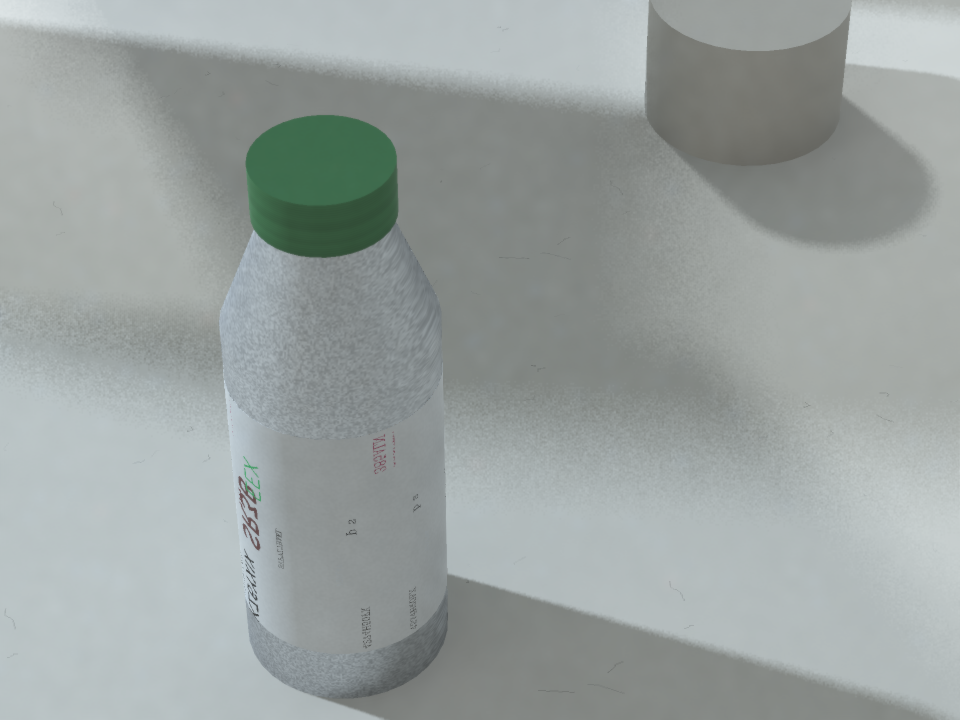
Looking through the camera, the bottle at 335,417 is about 0.526 m away.
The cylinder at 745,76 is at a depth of 0.712 m.
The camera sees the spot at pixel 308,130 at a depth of 0.519 m.
